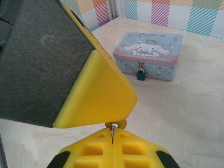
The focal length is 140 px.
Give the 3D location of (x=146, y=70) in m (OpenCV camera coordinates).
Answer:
(0.101, -0.041, 0.384)

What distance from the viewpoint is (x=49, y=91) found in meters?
0.051

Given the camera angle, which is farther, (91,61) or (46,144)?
(46,144)

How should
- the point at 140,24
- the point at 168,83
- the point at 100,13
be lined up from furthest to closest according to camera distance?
the point at 100,13
the point at 140,24
the point at 168,83

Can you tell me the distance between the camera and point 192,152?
0.841 feet

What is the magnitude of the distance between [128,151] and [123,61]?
34.2 centimetres

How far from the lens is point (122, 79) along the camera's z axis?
63mm

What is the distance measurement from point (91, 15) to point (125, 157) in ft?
2.607

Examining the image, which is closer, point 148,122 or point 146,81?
point 148,122

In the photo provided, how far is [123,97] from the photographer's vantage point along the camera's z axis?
2.71 inches

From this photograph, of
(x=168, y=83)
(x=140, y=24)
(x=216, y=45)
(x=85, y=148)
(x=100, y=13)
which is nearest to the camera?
(x=85, y=148)

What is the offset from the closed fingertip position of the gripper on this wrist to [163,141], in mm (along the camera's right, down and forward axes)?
(109, 81, 188)

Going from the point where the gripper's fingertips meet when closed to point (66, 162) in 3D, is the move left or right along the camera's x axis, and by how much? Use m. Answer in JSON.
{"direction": "left", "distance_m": 0.020}

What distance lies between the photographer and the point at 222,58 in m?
0.402

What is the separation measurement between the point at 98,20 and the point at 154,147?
821 millimetres

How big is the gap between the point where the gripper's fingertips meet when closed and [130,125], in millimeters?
237

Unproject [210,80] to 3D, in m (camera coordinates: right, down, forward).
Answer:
(0.262, -0.010, 0.358)

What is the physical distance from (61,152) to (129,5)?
2.570 ft

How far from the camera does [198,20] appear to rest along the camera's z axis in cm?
50.4

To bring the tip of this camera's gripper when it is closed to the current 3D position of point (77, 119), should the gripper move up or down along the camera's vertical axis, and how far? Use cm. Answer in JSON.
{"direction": "up", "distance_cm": 2.1}

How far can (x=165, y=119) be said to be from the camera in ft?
1.020

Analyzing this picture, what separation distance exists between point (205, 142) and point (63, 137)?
0.307m

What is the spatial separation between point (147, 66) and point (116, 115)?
1.064 feet

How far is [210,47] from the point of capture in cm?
44.4

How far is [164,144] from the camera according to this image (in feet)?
0.904

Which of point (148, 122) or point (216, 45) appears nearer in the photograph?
point (148, 122)

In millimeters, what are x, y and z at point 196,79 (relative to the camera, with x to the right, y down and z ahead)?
(233, -15, 371)
